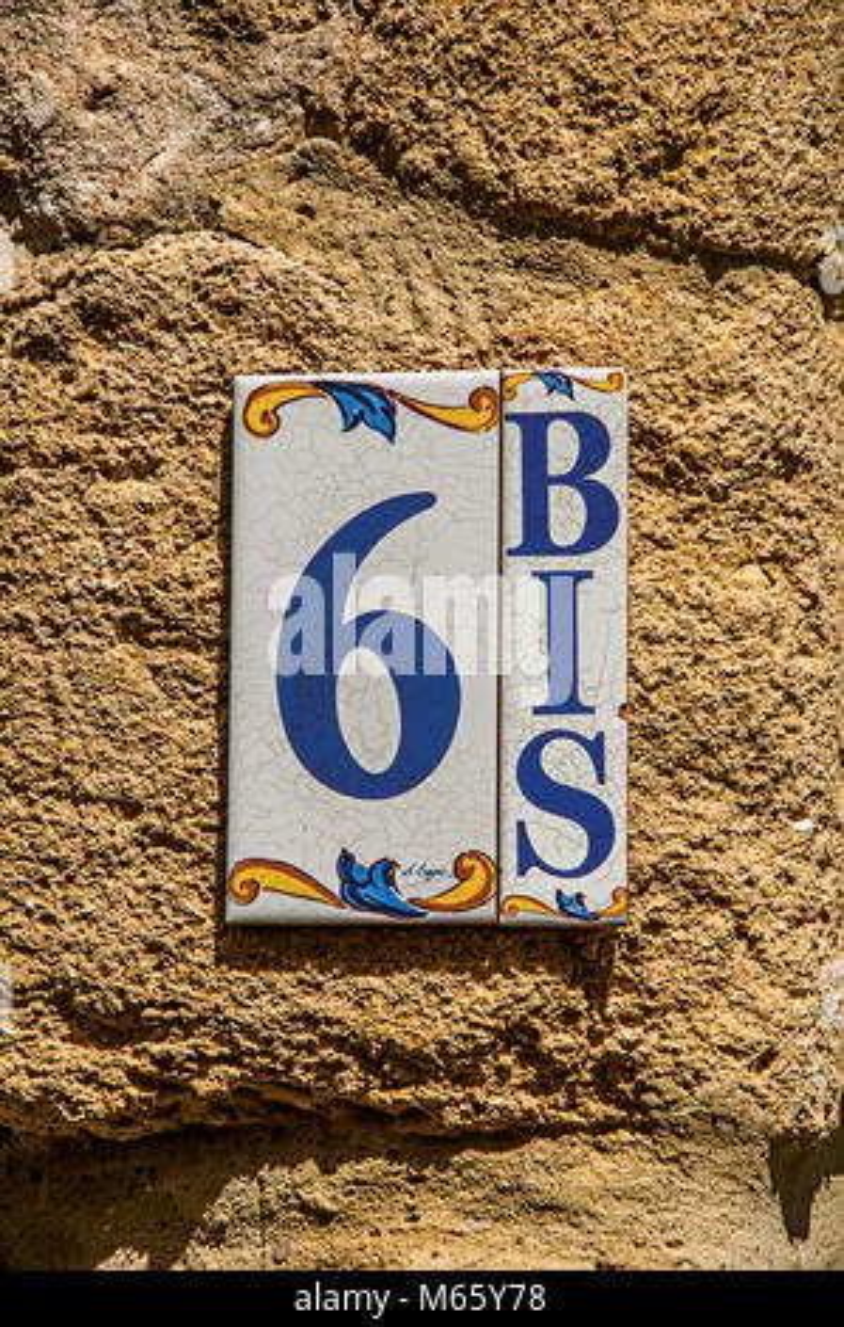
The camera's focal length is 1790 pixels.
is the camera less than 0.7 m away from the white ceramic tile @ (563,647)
Yes
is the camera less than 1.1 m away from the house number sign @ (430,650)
Yes
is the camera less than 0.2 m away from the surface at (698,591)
No
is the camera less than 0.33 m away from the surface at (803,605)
No
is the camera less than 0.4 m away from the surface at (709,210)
No
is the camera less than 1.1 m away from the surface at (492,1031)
Yes
